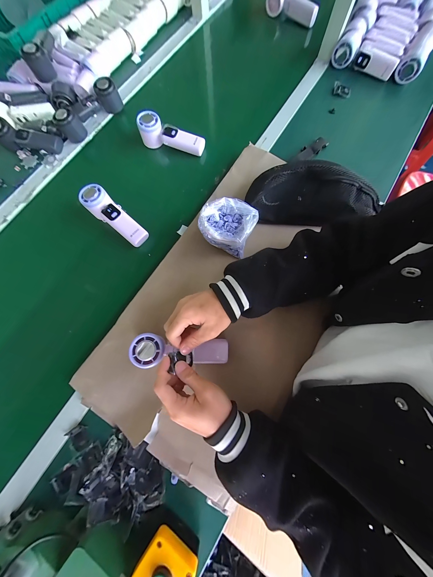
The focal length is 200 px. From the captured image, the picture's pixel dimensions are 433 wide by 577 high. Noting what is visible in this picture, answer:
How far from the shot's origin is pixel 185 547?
28.6 centimetres

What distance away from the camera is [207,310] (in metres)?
0.291

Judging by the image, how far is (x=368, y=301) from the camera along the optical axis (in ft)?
0.766

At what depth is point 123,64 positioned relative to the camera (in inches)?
23.63

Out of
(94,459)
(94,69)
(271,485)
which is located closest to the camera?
(271,485)

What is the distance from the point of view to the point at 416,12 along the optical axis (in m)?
0.577

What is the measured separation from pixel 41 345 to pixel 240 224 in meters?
0.631

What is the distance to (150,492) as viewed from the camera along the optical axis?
315 millimetres

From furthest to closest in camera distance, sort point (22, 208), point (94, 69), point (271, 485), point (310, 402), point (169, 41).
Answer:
point (169, 41), point (94, 69), point (22, 208), point (310, 402), point (271, 485)

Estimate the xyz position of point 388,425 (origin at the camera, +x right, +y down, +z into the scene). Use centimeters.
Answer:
(16.6, 13.2, 19.4)

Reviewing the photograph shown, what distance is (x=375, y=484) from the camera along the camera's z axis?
18.8cm

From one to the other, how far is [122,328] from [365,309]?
1.312 ft

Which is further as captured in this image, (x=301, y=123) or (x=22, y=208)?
(x=301, y=123)

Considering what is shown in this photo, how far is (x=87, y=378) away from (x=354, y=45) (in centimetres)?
104.8

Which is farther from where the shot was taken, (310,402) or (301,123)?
(301,123)

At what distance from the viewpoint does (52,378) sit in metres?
0.563

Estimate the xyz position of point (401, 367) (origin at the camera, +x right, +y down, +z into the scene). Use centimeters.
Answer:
(16.9, 7.2, 18.4)

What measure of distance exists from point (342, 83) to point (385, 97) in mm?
162

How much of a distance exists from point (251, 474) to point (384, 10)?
1.159 meters

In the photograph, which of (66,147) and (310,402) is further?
(66,147)

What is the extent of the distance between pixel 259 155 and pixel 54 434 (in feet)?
2.349

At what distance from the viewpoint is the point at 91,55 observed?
554 mm

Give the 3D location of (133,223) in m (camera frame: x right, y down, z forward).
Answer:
(-0.181, -0.143, 0.441)
